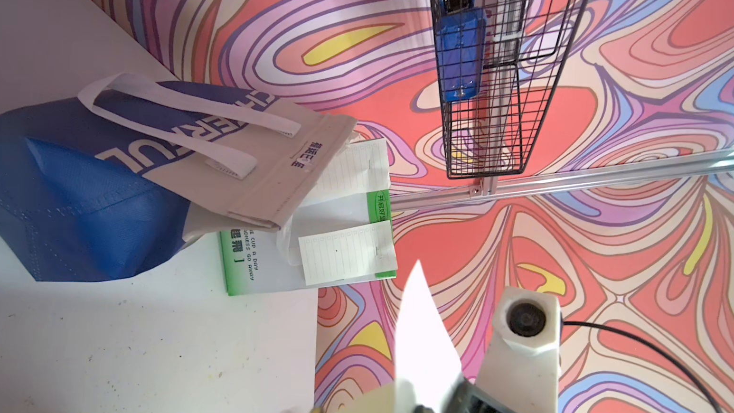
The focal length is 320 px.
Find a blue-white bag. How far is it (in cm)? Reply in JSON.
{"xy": [83, 174], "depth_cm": 21.0}
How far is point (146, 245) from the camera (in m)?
0.246
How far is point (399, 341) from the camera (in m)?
0.090
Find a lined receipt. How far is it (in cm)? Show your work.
Location: (349, 253)
Edge pixels: (302, 262), (393, 244)
Size in pixels = √((393 - 302)² + (262 - 244)²) = 93 px
True size ≈ 13.6 cm
Distance from the camera = focal length × true size / size in pixels = 320 × 13.6 / 93 = 46.8 cm
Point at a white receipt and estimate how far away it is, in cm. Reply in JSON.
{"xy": [355, 172], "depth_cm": 47.6}
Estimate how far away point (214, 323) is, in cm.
48.3
